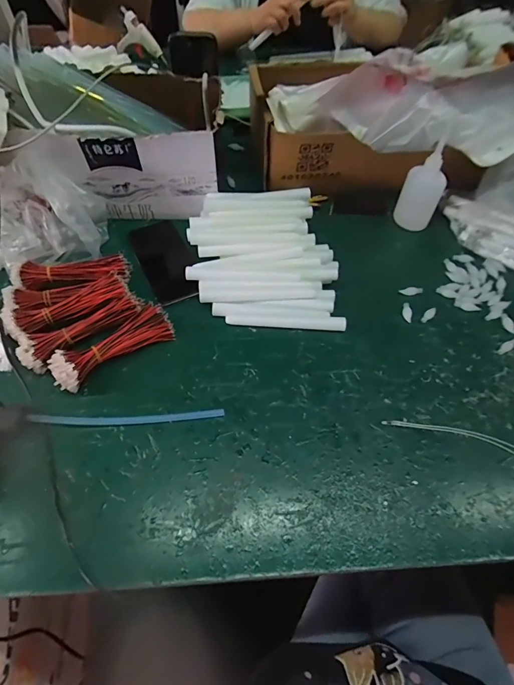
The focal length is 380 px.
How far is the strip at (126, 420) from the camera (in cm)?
41.0
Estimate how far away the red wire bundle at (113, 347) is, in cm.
44.5
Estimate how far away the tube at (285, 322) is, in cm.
48.9
